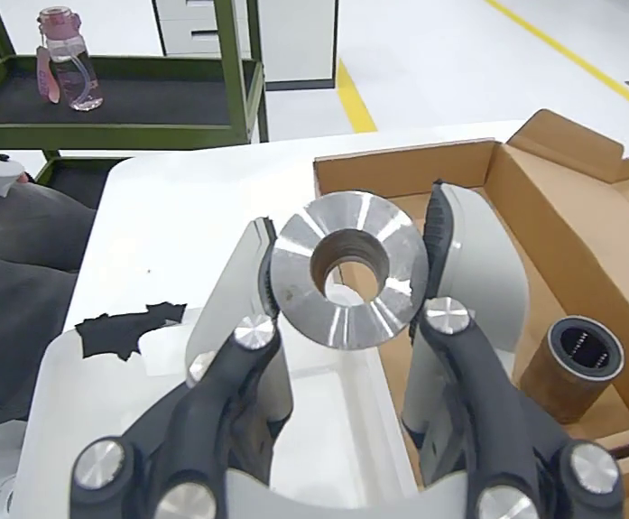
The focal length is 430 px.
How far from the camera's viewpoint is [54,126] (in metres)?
0.879

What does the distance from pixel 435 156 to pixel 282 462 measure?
331 millimetres

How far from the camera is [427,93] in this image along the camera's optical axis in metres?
1.897

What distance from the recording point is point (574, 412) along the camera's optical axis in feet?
0.994

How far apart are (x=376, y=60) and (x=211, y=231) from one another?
1.970 m

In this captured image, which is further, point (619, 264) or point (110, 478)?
point (619, 264)

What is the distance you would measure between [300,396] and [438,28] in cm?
271.2

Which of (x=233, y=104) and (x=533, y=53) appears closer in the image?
(x=233, y=104)

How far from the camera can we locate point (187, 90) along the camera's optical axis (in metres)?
1.070

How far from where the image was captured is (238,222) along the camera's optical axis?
492 millimetres

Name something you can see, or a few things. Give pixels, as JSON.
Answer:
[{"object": "steel ring", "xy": [387, 302]}]

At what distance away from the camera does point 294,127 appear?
1.717 metres

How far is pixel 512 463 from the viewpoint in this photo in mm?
64

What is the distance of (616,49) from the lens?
2283mm

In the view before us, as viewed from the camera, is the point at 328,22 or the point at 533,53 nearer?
the point at 328,22

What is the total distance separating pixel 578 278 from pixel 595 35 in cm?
297.8

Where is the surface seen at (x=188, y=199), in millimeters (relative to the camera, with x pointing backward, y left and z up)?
(-523, 149, 72)

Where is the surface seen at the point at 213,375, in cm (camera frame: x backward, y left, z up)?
(-8.4, 1.9, -2.1)
